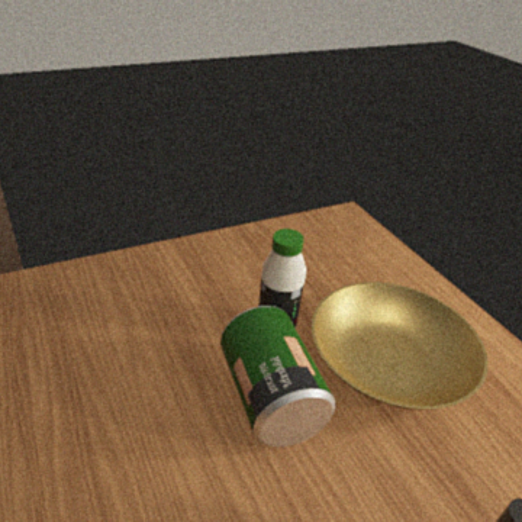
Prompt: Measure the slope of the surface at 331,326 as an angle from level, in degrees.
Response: 42°

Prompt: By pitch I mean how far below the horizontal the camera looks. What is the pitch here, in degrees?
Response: 37°

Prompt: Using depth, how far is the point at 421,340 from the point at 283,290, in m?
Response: 0.17 meters

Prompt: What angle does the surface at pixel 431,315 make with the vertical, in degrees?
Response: 42°

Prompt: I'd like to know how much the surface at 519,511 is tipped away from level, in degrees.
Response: 1°

